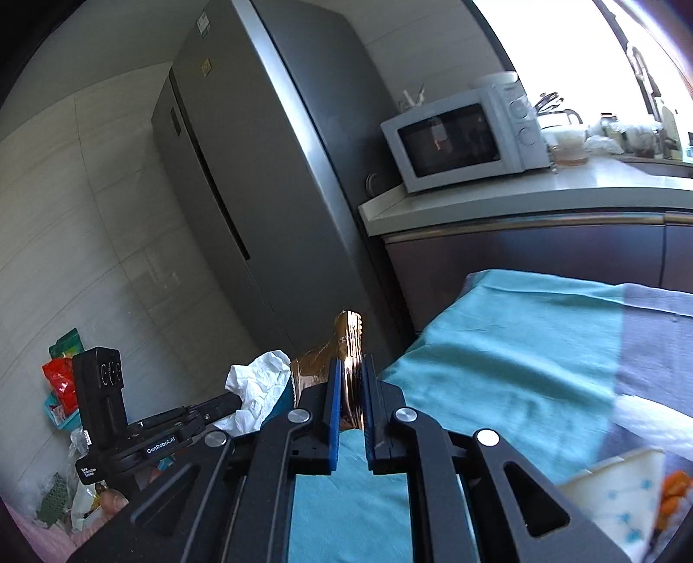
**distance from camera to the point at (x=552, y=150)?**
509 mm

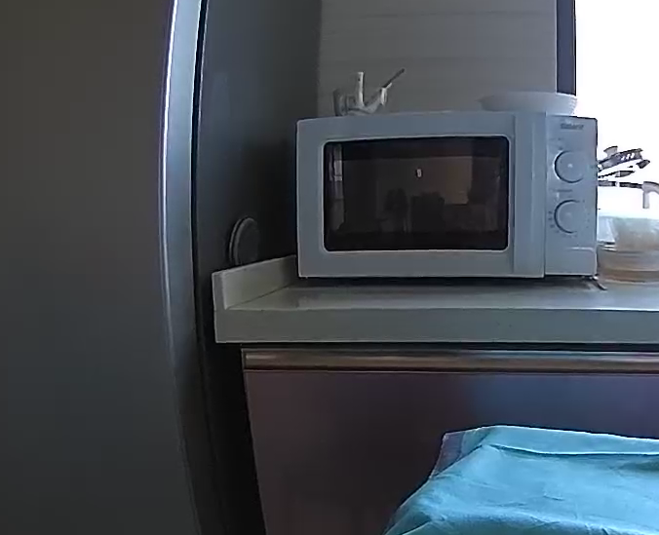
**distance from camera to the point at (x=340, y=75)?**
1229 mm

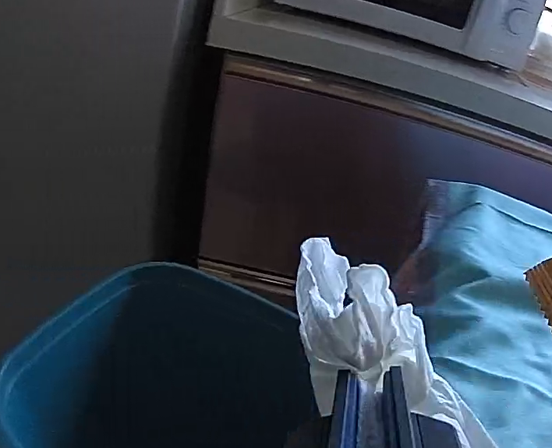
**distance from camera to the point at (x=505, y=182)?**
617 mm

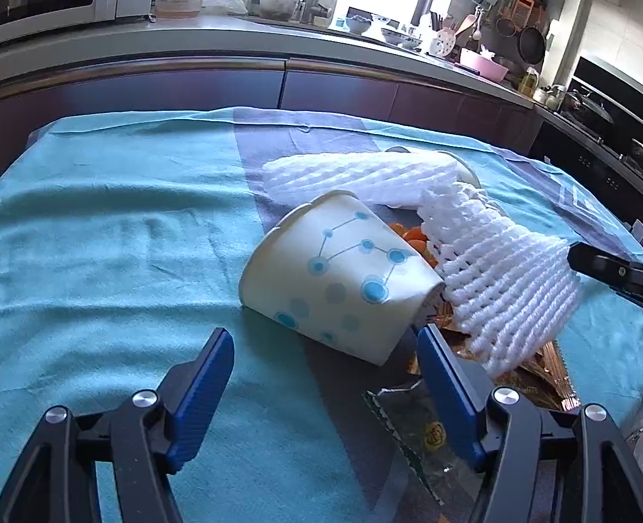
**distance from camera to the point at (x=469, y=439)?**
68 mm

